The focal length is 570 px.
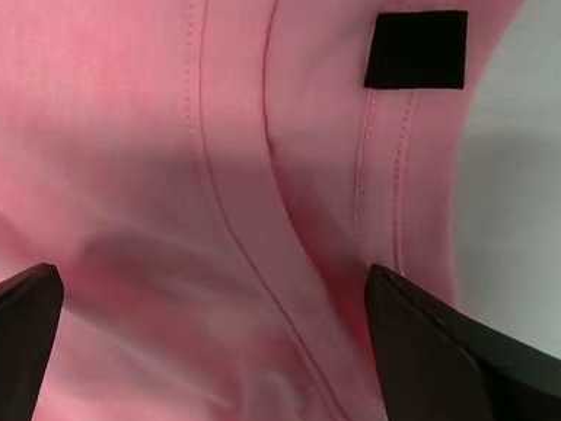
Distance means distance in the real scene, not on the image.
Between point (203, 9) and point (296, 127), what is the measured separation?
0.112 ft

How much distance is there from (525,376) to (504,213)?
0.068 metres

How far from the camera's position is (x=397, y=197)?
0.142 m

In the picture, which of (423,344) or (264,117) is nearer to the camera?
(423,344)

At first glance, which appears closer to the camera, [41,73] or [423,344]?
[423,344]

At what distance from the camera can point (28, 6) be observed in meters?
0.127

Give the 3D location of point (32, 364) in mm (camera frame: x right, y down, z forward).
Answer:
(-57, 35, 126)

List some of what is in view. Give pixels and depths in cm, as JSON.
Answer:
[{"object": "small black tag", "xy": [417, 50], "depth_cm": 12.6}]

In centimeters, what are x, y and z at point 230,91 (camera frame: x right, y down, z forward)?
(-1.2, -2.8, 13.3)

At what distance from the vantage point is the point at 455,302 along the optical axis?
15.4 cm

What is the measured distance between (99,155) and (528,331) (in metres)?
0.122

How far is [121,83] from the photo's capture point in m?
0.134

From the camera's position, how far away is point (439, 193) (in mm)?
141

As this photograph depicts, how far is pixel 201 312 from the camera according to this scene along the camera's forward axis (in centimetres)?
16.2

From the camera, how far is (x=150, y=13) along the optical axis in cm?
12.7

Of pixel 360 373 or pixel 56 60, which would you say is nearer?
pixel 56 60

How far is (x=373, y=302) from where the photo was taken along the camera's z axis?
147 mm

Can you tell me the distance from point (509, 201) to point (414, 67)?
0.135 ft
